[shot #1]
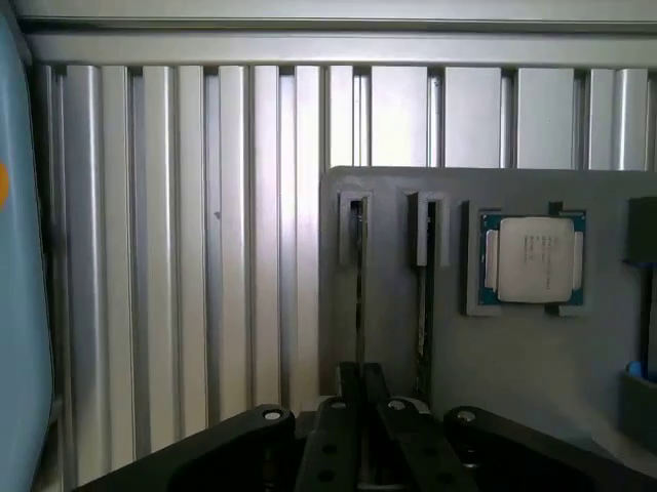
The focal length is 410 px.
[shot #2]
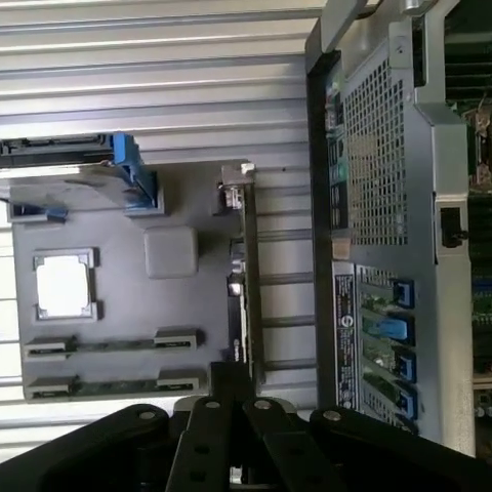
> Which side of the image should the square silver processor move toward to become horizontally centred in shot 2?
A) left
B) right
B)
